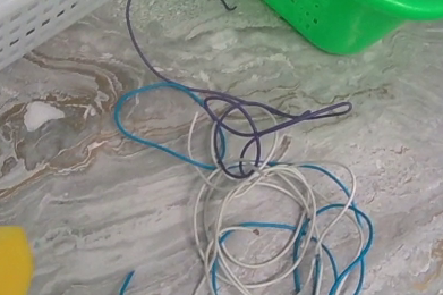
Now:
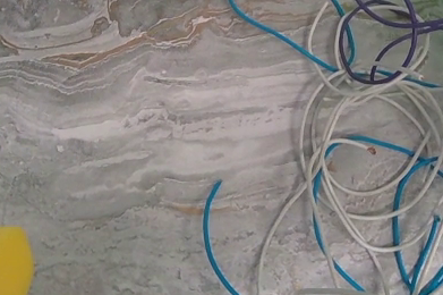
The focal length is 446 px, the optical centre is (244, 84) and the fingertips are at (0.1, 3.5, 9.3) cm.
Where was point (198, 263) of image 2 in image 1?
out of view
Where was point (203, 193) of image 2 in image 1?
[105, 292]
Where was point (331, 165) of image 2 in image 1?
[226, 247]
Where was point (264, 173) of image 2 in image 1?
[157, 265]
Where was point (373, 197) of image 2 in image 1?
[262, 268]
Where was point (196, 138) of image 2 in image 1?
[97, 246]
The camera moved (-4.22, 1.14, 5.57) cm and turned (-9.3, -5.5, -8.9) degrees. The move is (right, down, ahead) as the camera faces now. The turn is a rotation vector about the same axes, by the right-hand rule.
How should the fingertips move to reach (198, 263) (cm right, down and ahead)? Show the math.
Match in image 1: out of view, so can't triangulate
Depth by eye ≈ 17.3 cm
Right of the camera = (x - centre x) * depth / focal length = (198 - 244) * 17.3 / 446 = -1.8 cm
Down from the camera = (y - centre y) * depth / focal length = (263 - 84) * 17.3 / 446 = 6.9 cm
From the fingertips = (right, down, depth) - fingertips = (-1.8, 6.9, 17.3) - (0.1, 3.5, 9.3) = (-1.9, 3.4, 8.0) cm
Would the fingertips close on that exact spot? no
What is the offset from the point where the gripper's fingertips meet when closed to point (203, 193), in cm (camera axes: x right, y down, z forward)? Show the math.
Match in image 1: (105, 292)
Lens distortion: small
Corrected for the turn = (105, 292) rotated by (9.3, 5.5, 8.9) degrees = (134, 187)
Shift in x = 134 - 203 = -69 px
Pixels from centre = 134 - 244 = -110 px
Depth = (focal length * move right - pixels from centre * move ahead) / shift = (446 * (-4.22) - (-110) * 5.57) / (-69) = (-1882.12 - (-612.7)) / (-69) = -1269.42 / (-69) = 18.4 cm
Right of the camera = (x - centre x) * depth / focal length = (203 - 244) * 18.4 / 446 = -1.7 cm
Down from the camera = (y - centre y) * depth / focal length = (193 - 84) * 18.4 / 446 = 4.5 cm
From the fingertips = (right, down, depth) - fingertips = (-1.7, 4.5, 18.4) - (0.1, 3.5, 9.3) = (-1.8, 1.0, 9.1) cm
Would the fingertips close on that exact spot? no
